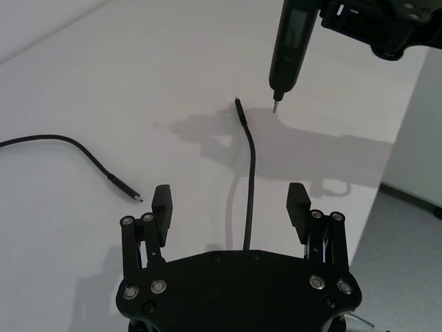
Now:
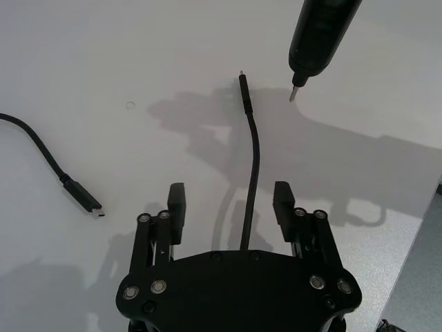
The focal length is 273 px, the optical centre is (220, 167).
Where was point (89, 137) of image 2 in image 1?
[126, 148]
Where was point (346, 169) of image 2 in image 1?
[321, 160]
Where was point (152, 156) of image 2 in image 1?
[174, 159]
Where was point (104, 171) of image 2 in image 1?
[141, 170]
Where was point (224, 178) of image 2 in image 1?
[230, 170]
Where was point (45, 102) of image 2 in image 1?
[91, 126]
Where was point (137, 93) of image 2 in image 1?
[158, 116]
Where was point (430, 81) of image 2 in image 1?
[379, 95]
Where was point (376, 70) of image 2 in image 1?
[336, 90]
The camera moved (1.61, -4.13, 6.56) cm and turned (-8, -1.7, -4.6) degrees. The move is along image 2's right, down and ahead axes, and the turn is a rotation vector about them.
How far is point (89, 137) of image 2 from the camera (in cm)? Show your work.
In image 1: (126, 148)
Lens distortion: small
Without the rotation = (126, 148) rotated by (8, 1.7, 4.6) degrees = (136, 102)
Parallax in x = 136 - 89 = 47 px
Pixels from centre = 136 - 220 = -84 px
Depth = (focal length * move right - pixels from centre * move ahead) / parallax = (273 * 1.61 - (-84) * 6.56) / 47 = (439.53 - (-551.04)) / 47 = 990.57 / 47 = 21.1 cm
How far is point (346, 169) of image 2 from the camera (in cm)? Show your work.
In image 1: (321, 160)
Lens distortion: small
Without the rotation = (321, 160) rotated by (8, 1.7, 4.6) degrees = (333, 130)
Parallax in y = 130 - 169 = -39 px
Pixels from centre = 130 - 167 = -37 px
Depth = (focal length * move down - pixels from centre * move ahead) / parallax = (273 * (-4.13) - (-37) * 6.56) / (-39) = (-1127.49 - (-242.72)) / (-39) = -884.77 / (-39) = 22.7 cm
